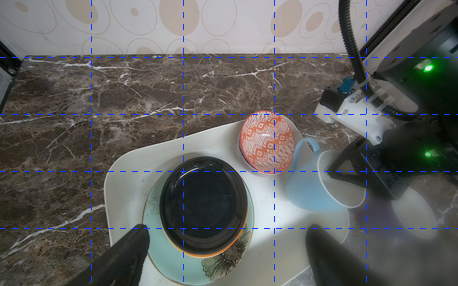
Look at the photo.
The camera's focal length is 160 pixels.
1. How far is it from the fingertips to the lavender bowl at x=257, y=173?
21.9 centimeters
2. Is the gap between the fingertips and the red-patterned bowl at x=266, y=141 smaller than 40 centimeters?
Yes
